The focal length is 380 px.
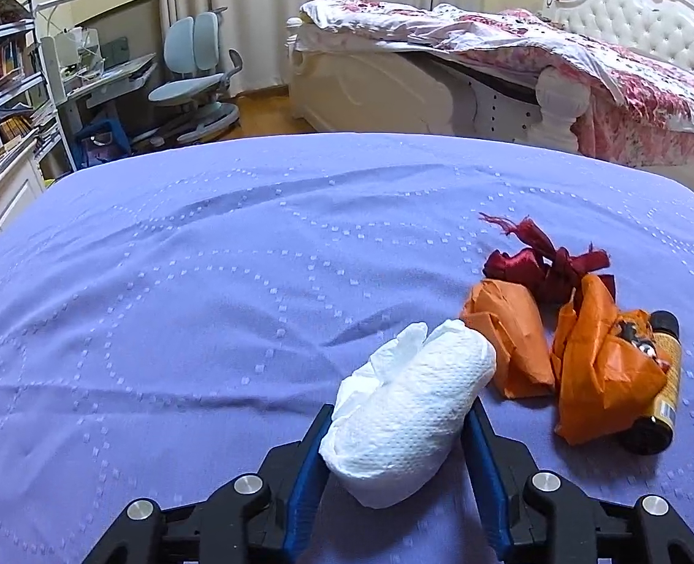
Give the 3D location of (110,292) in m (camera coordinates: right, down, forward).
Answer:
(-0.143, 0.003, 0.195)

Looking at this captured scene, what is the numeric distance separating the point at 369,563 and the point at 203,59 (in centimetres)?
244.5

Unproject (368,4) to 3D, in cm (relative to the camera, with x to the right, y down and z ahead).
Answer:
(5.4, -142.6, 154.1)

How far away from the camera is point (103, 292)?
195 mm

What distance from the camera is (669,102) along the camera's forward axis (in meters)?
0.571

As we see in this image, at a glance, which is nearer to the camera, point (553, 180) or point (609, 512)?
point (609, 512)

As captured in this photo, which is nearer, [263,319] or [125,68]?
[263,319]

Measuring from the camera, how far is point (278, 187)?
0.857ft

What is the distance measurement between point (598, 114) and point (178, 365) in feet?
2.388

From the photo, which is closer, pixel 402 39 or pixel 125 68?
pixel 402 39

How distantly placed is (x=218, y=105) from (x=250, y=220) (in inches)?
92.06

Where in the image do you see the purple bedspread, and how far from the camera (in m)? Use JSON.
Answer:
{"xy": [149, 306], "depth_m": 0.184}

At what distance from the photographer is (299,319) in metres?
0.170

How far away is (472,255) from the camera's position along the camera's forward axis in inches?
7.64

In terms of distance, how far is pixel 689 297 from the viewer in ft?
0.517

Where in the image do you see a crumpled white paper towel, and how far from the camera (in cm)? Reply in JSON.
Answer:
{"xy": [412, 409], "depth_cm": 9.5}

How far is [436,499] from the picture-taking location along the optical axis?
10.6 cm

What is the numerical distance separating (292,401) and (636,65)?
138.7 centimetres

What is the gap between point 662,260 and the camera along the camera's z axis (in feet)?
0.600
